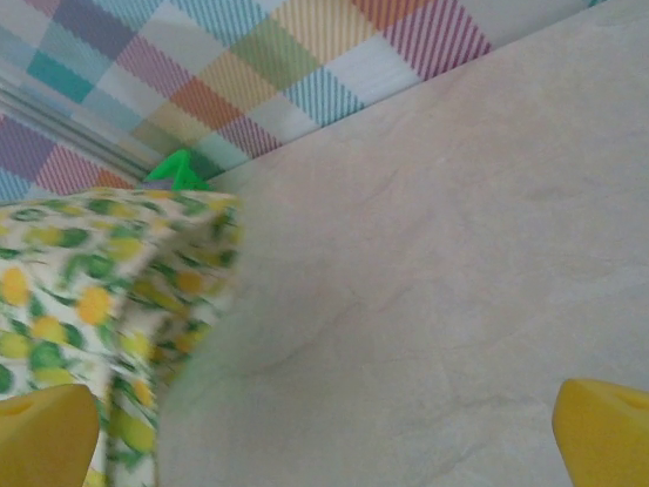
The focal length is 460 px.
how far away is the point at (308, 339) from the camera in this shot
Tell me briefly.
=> That's 46.7 cm.
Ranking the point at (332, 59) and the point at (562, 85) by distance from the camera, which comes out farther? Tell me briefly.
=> The farther one is the point at (332, 59).
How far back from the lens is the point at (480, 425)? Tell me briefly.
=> Somewhere near 30.5 cm.
